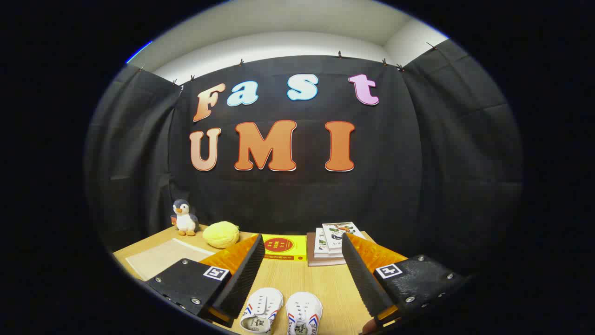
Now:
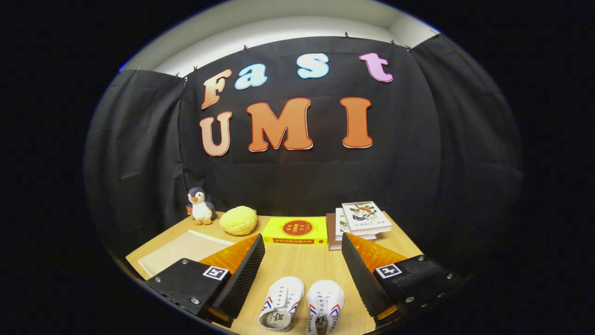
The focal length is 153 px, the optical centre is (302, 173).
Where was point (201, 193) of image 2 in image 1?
[185, 205]
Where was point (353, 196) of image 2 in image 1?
[332, 217]
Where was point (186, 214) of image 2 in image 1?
[169, 224]
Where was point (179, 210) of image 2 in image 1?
[163, 219]
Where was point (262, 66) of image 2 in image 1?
[254, 84]
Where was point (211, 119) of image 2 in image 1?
[201, 133]
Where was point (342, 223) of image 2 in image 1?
[321, 241]
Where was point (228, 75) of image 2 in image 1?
[222, 89]
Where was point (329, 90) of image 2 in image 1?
[315, 112]
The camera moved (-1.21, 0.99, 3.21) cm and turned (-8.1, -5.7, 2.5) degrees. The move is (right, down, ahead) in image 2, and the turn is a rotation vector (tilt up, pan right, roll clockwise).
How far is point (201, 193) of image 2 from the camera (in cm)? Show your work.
Match in image 1: (185, 205)
Lens distortion: too large to triangulate
Estimated depth ≈ 65.9 cm
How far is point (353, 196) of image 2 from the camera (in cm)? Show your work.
Match in image 1: (332, 217)
Lens distortion: too large to triangulate
Estimated depth ≈ 79.3 cm
